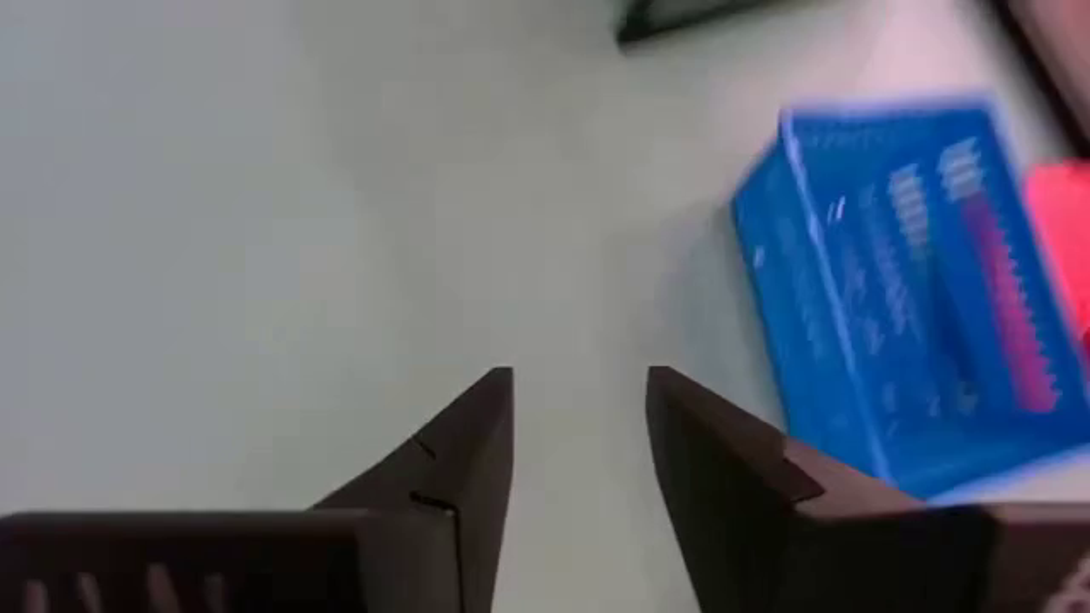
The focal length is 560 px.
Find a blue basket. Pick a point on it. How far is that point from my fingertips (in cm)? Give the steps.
Where the fingertips would meet: at (596, 398), depth ≈ 10.9 cm
Blue basket: at (903, 307), depth ≈ 26.4 cm
Ahead = object depth - fingertip depth = 26.4 - 10.9 = 15.5 cm
Right of the fingertips ≈ 16.3 cm
Down from the fingertips ≈ -1.7 cm
Straight-line distance = √(ahead² + right² + down²) = √(15.5² + 16.3² + (-1.7)²) = 22.6 cm
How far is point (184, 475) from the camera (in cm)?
19.0
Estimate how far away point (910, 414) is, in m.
0.26
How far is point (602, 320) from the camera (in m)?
0.24
